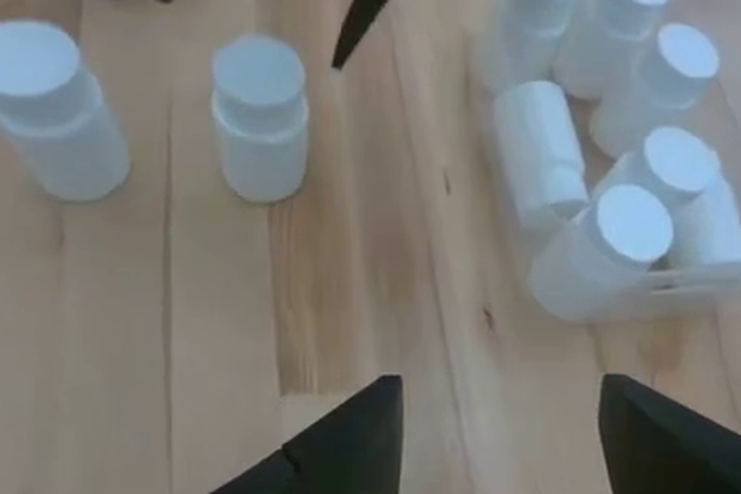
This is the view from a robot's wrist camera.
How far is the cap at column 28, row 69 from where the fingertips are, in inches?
8.5 inches

